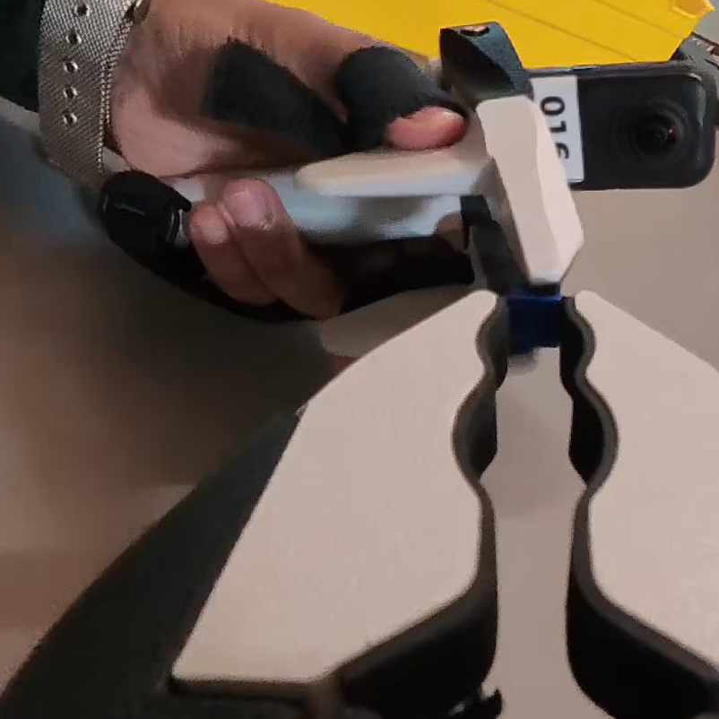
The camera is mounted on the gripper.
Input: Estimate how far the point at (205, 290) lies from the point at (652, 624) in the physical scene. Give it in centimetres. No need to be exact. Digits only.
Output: 21
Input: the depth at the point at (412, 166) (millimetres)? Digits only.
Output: 166
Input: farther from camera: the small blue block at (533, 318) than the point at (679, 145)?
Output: No.
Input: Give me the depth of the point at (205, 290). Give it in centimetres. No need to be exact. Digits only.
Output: 25
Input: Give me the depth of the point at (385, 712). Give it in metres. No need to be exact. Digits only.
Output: 0.07
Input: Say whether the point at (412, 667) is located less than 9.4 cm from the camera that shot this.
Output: Yes.
